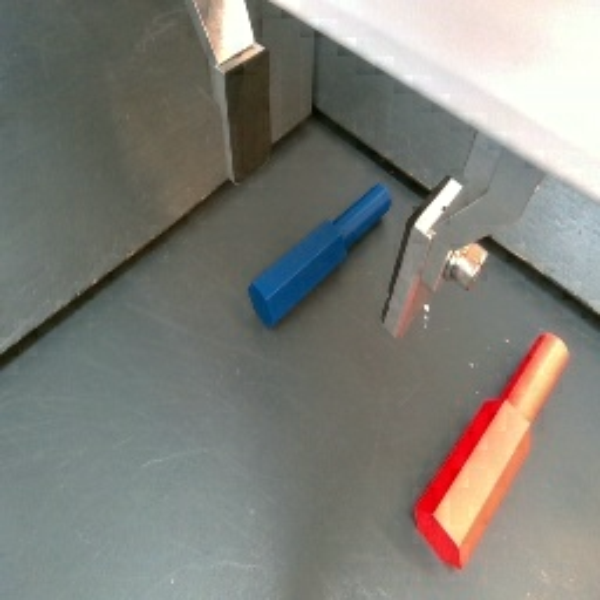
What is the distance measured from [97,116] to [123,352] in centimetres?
9.9

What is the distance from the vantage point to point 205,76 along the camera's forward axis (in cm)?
23.3

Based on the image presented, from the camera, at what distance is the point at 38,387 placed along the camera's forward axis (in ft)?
0.60

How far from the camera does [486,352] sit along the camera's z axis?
19.5 cm

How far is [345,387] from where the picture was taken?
0.608 ft

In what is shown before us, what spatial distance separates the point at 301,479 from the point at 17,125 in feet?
0.62

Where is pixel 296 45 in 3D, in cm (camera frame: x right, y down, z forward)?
(0.3, -14.3, 27.1)

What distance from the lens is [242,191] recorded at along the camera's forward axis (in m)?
0.25

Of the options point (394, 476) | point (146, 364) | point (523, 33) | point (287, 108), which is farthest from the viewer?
point (287, 108)

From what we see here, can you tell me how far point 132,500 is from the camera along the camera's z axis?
15.9cm

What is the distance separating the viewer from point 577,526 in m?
0.16

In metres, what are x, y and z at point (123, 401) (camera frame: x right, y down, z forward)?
(-0.084, 0.037, 0.180)

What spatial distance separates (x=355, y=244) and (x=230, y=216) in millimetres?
82

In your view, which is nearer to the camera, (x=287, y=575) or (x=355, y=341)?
(x=287, y=575)

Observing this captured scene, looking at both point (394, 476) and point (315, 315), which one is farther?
point (315, 315)

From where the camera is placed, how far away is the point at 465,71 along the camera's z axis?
6.6 centimetres

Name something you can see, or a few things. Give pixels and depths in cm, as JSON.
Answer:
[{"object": "red peg", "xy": [493, 451], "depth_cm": 15.0}]

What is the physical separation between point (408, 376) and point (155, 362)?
0.430 feet
